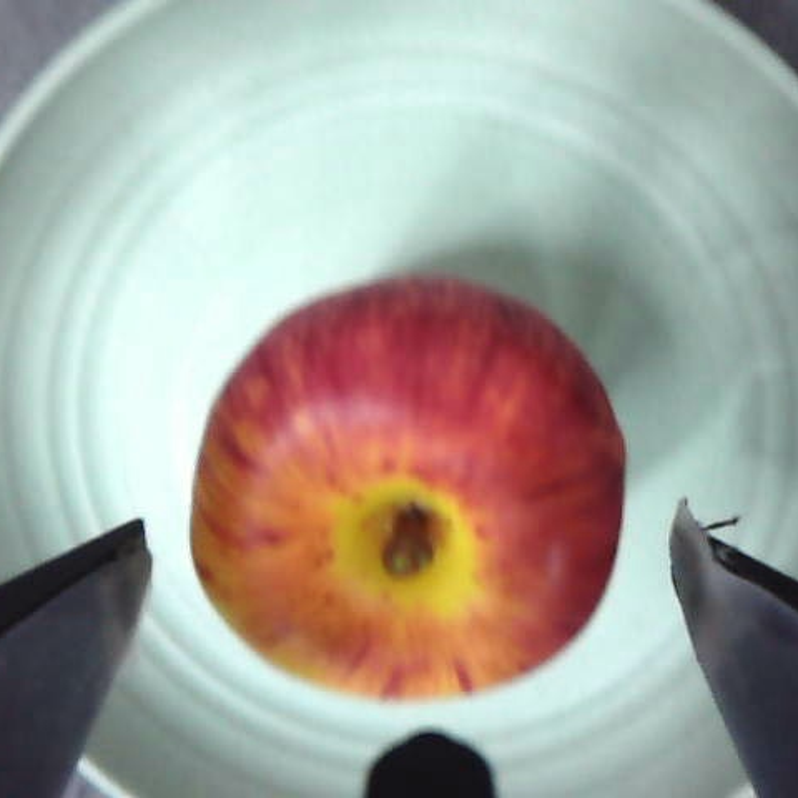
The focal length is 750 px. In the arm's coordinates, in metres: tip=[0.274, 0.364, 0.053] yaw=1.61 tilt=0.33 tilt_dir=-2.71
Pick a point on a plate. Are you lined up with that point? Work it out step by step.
Plate: pixel (614, 162)
Where the gripper would land: (418, 541)
Gap right in the picture ≈ 0.036 m
Gap up in the picture ≈ 0.073 m
Picture right, in the arm's axes = (cos(yaw), sin(yaw)) = (cos(1.61), sin(1.61)) = (-0.039, 0.999)
Picture up, in the arm's axes = (-sin(yaw), cos(yaw)) = (-0.999, -0.039)
Move = gap right × picture right + gap up × picture up = 0.036 × (-0.039, 0.999) + 0.073 × (-0.999, -0.039) = (-0.074, 0.033) m
Target = tip + move = (0.274, 0.364) + (-0.074, 0.033) = (0.200, 0.397) m
Distance to move = √((-0.074)² + 0.033²) = 0.081 m
Lined up (within 0.02 m)? 0.081 ≥ 0.02, so no
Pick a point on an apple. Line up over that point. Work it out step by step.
Apple: pixel (408, 507)
Where the gripper would land: (418, 541)
Gap right in the picture ≈ 0.001 m
Gap up in the picture ≈ 0.011 m
Picture right, in the arm's axes = (cos(yaw), sin(yaw)) = (cos(1.61), sin(1.61)) = (-0.039, 0.999)
Picture up, in the arm's axes = (-sin(yaw), cos(yaw)) = (-0.999, -0.039)
Move = gap right × picture right + gap up × picture up = 0.001 × (-0.039, 0.999) + 0.011 × (-0.999, -0.039) = (-0.011, 0.001) m
Target = tip + move = (0.274, 0.364) + (-0.011, 0.001) = (0.263, 0.365) m
Distance to move = √((-0.011)² + 0.001²) = 0.011 m
Already lined up (within 0.02 m)? 0.011 < 0.02, so yes
